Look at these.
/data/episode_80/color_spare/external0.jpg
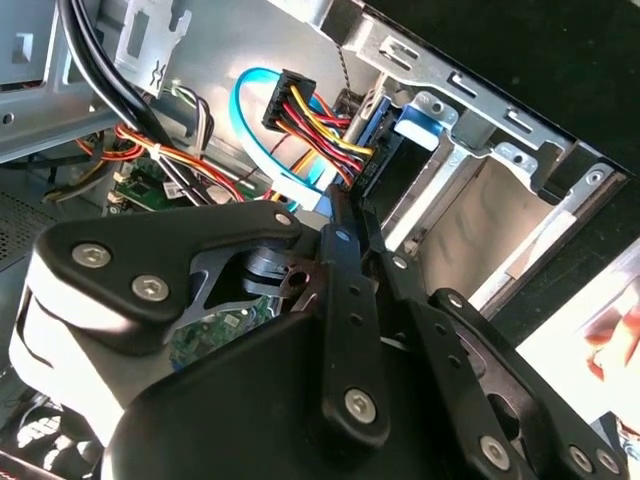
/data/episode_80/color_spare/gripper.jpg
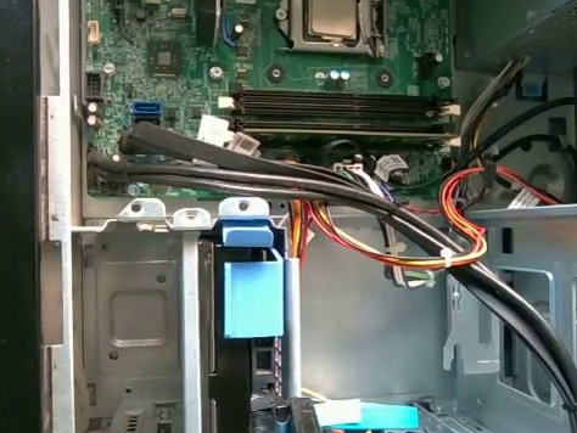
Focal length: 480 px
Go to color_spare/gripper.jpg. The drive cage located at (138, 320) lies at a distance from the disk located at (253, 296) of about 16.6 centimetres.
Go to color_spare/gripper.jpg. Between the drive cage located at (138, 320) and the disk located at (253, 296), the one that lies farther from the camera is the drive cage.
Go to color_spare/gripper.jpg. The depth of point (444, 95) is 34.0 centimetres.
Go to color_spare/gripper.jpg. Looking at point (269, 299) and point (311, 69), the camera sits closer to point (269, 299).
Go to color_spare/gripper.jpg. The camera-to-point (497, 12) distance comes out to 31.2 centimetres.
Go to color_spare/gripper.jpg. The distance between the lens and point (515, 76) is 34.0 centimetres.
